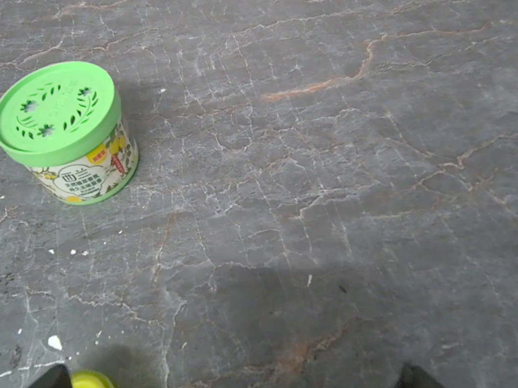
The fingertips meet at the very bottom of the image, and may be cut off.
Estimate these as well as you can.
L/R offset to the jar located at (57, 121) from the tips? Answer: 10.3 cm left.
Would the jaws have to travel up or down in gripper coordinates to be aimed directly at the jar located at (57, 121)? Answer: Up.
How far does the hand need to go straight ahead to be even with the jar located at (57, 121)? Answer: Roughly 11.6 cm.
